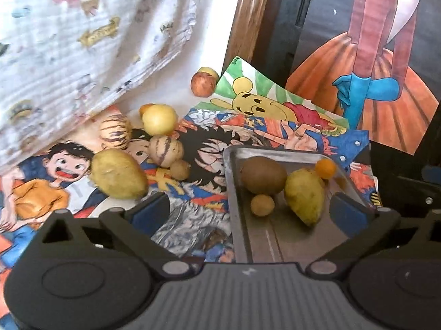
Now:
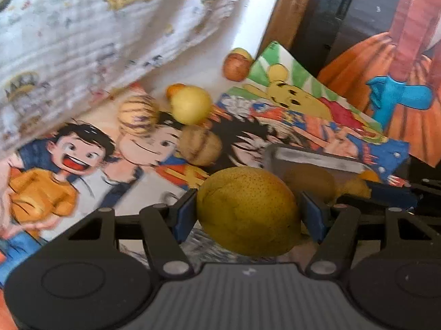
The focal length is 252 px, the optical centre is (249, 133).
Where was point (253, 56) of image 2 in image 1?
[219, 73]
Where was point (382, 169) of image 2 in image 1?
[342, 157]
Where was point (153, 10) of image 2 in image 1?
[119, 43]
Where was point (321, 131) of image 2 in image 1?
[280, 131]
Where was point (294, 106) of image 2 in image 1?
[258, 112]
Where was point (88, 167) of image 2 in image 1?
[77, 175]
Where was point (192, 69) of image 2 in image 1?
[162, 90]
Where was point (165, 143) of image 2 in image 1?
[139, 153]
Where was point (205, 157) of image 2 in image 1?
[169, 159]
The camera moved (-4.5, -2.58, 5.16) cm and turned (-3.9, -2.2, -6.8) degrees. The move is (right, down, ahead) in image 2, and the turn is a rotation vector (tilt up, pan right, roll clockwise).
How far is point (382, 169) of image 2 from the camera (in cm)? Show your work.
Match in image 1: (342, 157)
Lens distortion: too large to triangulate
Depth by eye ≈ 40.0 cm
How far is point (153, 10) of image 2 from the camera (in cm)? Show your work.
Match in image 1: (119, 43)
Lens distortion: too large to triangulate
Depth by eye ≈ 25.8 cm
